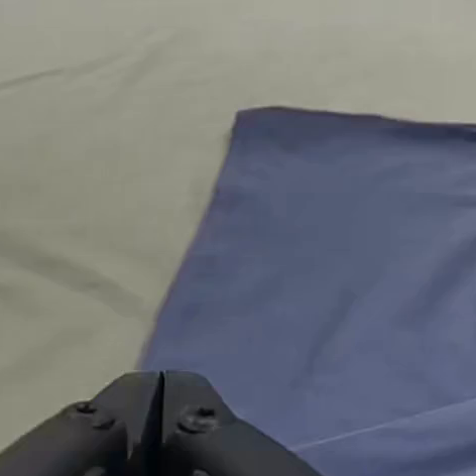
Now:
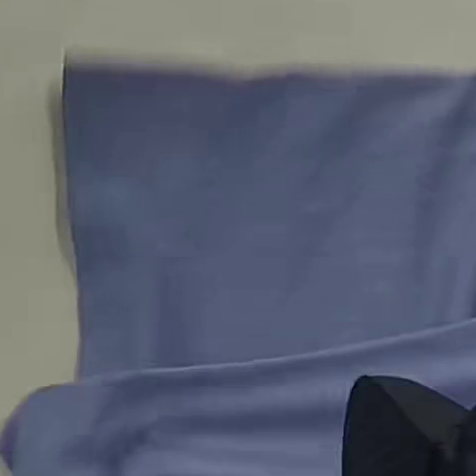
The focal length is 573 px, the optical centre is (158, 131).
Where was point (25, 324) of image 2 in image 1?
[108, 245]
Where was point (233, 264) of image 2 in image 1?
[225, 212]
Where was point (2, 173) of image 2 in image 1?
[88, 183]
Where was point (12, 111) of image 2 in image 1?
[91, 154]
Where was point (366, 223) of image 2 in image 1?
[310, 189]
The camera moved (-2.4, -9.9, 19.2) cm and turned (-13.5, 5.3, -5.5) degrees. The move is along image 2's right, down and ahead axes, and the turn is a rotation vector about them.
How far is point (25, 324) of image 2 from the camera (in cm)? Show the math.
Same point in image 1: (108, 245)
Lens distortion: too large to triangulate
Estimated depth ~ 22.2 cm
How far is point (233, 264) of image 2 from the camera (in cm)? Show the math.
Same point in image 1: (225, 212)
Lens distortion: small
Without the rotation = (225, 212) rotated by (13.5, -5.3, 5.5) degrees = (170, 80)
Disparity in y = 80 - 264 = -184 px
Pixels from centre = 80 - 131 = -51 px
Depth = (focal length * move down - pixels from centre * move ahead) / disparity = (573 * (-9.9) - (-51) * 19.2) / (-184) = (-5672.7 - (-979.2)) / (-184) = -4693.5 / (-184) = 25.5 cm
